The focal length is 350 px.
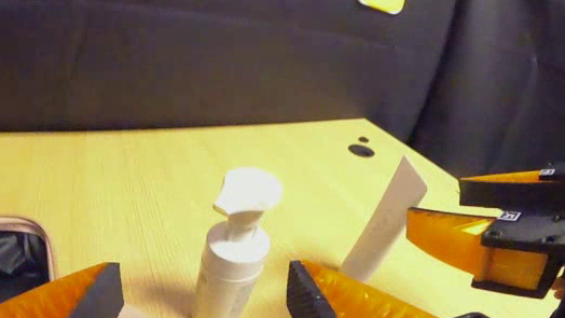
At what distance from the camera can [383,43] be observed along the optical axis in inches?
26.61

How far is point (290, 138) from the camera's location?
0.659 metres

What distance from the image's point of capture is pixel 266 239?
0.225 metres

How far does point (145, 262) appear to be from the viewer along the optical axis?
33.4 centimetres

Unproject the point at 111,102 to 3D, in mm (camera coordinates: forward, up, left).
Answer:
(480, 93, 259)

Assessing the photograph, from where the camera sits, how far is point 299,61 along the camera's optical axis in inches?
23.58

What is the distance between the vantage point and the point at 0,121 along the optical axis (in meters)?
0.404

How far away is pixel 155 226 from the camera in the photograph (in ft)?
1.258

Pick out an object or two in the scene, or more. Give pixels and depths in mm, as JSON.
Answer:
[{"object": "pump bottle", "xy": [233, 258], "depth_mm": 209}, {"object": "table", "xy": [209, 170], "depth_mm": 511}]

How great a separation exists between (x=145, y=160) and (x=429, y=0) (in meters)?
0.702

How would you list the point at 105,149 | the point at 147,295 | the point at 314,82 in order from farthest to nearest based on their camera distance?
the point at 314,82 > the point at 105,149 > the point at 147,295

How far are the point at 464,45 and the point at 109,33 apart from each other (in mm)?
838

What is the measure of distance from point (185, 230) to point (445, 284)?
342 millimetres

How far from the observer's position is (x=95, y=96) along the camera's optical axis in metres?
0.457

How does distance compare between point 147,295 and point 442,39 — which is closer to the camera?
point 147,295

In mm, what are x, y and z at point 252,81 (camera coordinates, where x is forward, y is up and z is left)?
(579, 149, 49)

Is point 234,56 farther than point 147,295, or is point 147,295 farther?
point 234,56

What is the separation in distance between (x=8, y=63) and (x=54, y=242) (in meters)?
0.281
